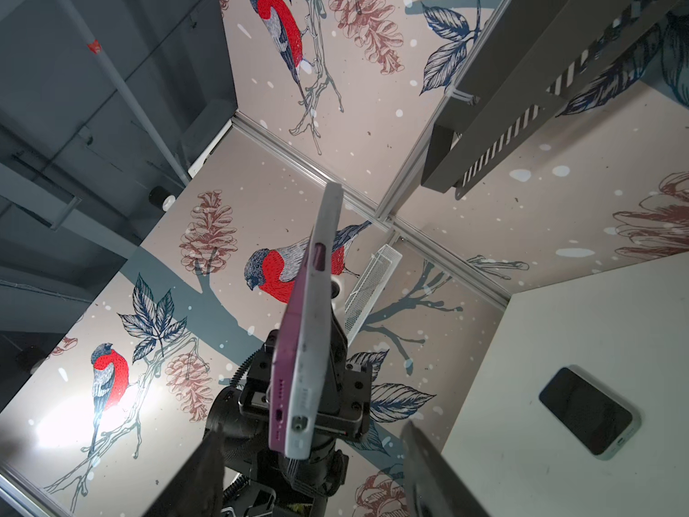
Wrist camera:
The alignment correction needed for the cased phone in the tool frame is 0 inches right and 1 inch up.
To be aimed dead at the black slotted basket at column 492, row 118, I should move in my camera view up.
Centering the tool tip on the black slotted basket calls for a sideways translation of 7 inches right.
